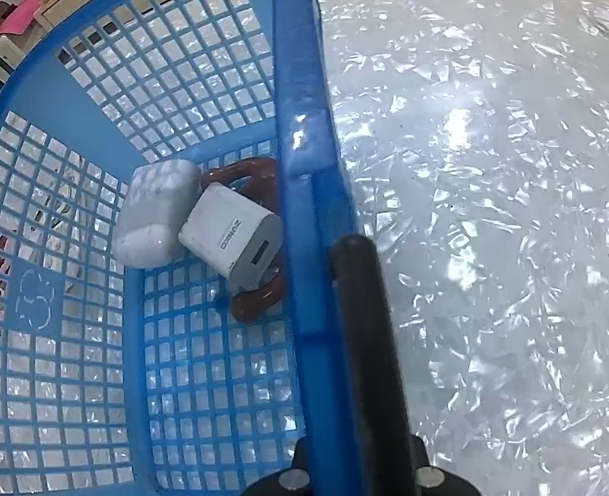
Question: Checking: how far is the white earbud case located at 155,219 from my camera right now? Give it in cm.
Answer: About 20.0 cm

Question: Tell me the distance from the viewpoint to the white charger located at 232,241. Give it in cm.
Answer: About 17.5 cm

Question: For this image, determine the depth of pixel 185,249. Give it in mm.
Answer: About 233 mm

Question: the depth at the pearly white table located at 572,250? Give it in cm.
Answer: About 16.2 cm

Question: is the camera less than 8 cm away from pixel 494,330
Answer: No

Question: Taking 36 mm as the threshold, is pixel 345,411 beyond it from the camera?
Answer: Yes

